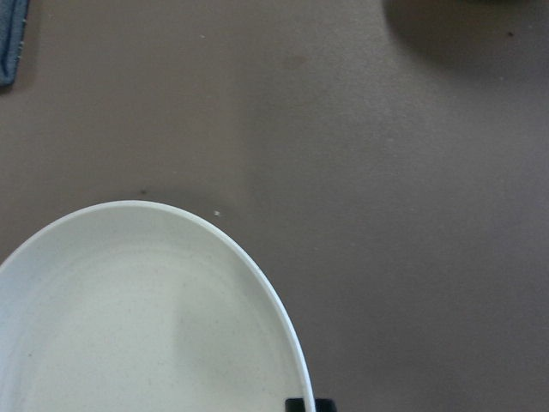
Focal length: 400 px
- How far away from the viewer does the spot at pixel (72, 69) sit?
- It's 264mm away.
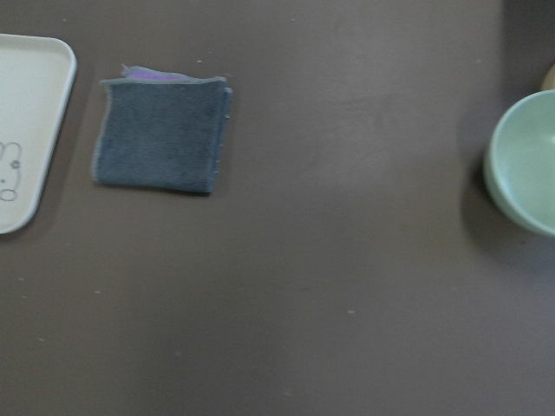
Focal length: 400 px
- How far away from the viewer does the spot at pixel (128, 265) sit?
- It's 391mm away.
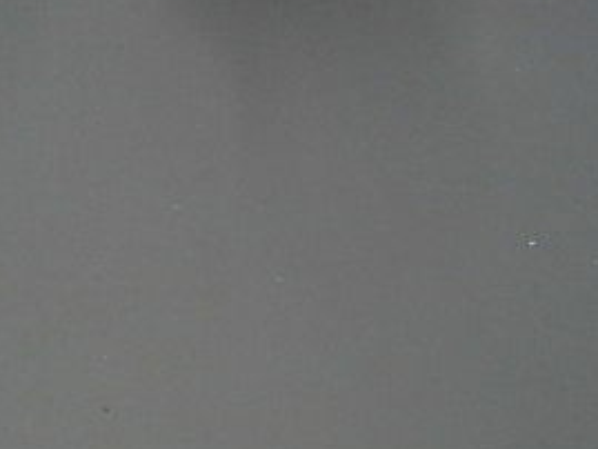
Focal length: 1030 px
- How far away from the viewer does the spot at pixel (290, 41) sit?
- It's 390mm away.
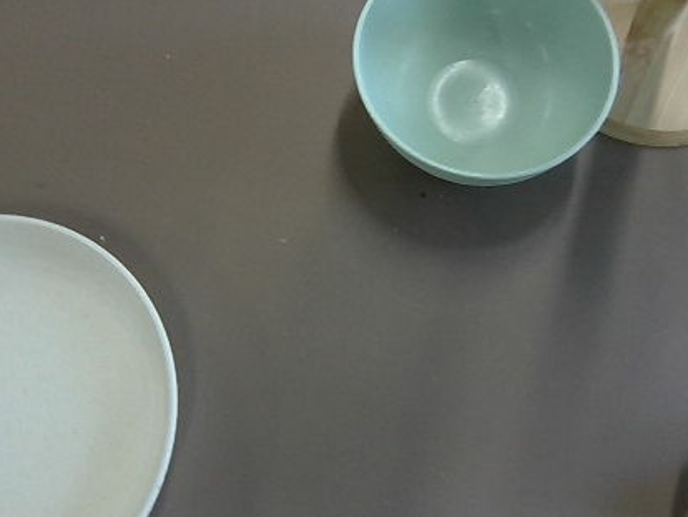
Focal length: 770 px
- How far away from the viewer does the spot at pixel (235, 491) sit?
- It's 394mm away.
